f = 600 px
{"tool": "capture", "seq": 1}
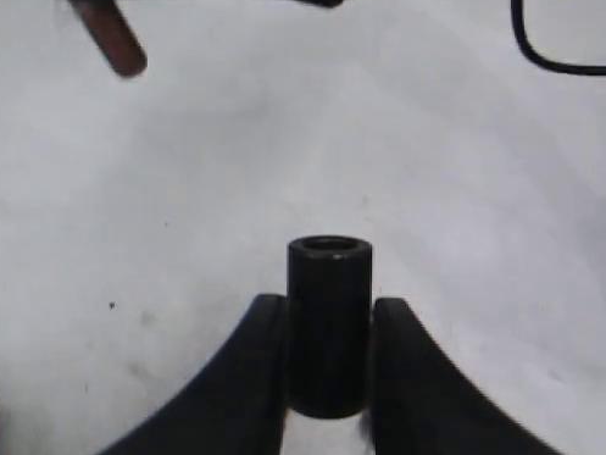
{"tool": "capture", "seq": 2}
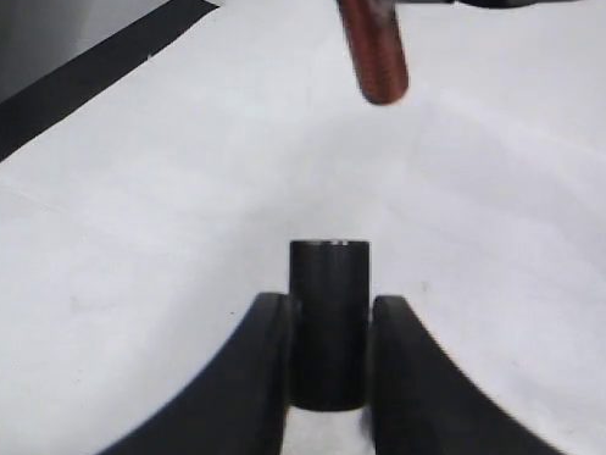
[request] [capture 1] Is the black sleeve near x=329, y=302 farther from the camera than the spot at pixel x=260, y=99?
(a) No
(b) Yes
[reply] a
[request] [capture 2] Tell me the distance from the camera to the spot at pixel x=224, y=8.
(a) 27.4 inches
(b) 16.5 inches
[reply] a
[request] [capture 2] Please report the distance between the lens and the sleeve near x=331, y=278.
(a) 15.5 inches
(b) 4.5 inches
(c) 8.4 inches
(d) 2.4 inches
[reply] b
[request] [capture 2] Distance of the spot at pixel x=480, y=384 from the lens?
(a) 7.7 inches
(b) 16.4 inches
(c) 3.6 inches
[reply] b
